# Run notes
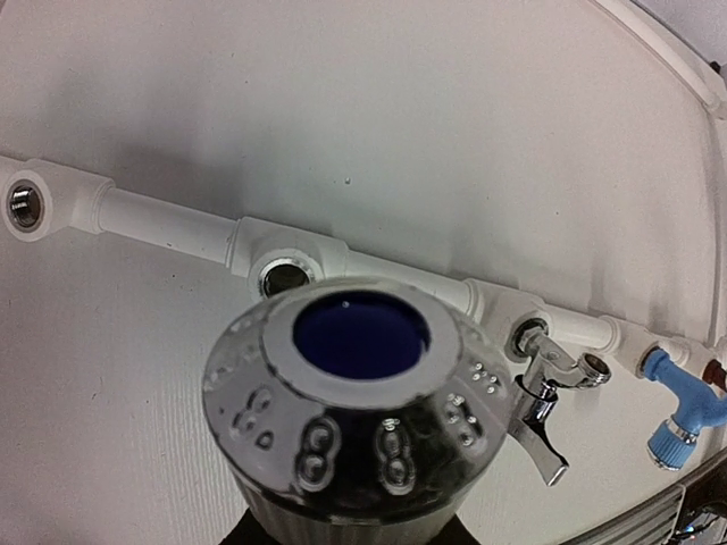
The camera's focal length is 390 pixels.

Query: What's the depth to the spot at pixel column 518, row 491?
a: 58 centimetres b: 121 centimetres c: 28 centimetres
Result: c
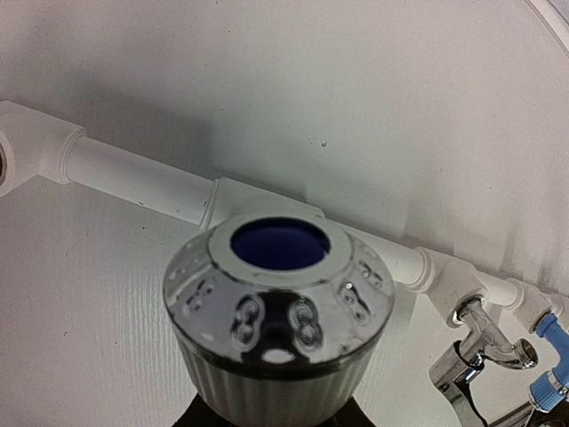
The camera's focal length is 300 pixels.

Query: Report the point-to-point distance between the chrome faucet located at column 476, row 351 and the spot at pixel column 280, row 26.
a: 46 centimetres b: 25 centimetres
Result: b
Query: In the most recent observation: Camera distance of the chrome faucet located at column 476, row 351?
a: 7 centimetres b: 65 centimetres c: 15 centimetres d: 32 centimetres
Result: c
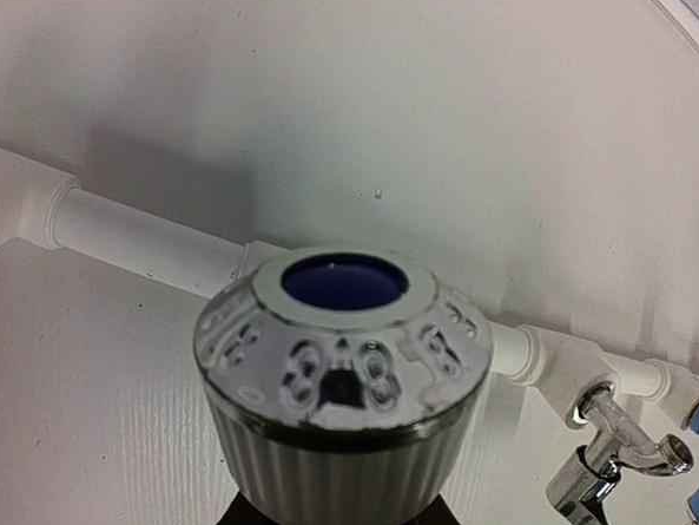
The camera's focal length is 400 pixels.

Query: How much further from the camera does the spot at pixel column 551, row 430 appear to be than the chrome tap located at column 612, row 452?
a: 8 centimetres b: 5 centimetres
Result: a
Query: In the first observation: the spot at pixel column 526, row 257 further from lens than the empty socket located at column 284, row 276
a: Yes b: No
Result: a
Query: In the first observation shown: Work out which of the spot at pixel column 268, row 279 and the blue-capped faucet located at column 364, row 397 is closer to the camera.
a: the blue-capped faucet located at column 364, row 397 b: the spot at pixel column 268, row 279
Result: a
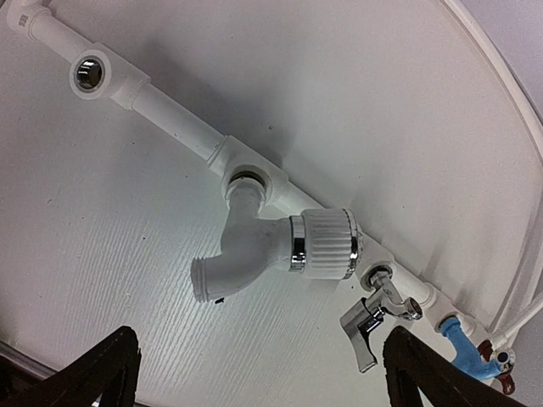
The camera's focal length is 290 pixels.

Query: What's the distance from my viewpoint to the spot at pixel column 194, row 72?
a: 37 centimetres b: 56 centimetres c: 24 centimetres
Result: c
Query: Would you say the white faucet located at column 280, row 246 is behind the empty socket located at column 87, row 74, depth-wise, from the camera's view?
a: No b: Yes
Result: a
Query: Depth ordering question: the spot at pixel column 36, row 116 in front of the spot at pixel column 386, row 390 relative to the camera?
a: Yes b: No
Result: a
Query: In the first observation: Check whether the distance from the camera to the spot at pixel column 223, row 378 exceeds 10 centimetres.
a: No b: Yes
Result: a
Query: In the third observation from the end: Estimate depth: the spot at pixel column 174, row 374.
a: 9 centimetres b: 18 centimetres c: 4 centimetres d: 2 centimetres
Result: b
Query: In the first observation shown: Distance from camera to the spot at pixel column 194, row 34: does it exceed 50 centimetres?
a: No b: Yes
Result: a
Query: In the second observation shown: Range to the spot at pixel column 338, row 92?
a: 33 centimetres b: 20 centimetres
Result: b
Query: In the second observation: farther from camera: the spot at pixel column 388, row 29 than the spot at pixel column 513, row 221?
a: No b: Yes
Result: a
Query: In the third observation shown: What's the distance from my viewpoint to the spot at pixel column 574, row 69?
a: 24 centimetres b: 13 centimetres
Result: a
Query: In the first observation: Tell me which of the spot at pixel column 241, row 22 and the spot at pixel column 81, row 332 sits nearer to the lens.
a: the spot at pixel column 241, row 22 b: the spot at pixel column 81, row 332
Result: b
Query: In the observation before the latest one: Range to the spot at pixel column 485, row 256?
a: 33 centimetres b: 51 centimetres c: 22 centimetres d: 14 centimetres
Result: c
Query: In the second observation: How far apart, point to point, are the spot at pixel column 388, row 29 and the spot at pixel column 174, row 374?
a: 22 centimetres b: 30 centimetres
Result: b
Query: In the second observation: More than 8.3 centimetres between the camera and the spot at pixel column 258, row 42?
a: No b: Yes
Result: b
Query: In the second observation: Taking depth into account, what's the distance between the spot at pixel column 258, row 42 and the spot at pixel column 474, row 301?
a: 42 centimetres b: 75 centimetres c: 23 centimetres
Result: c
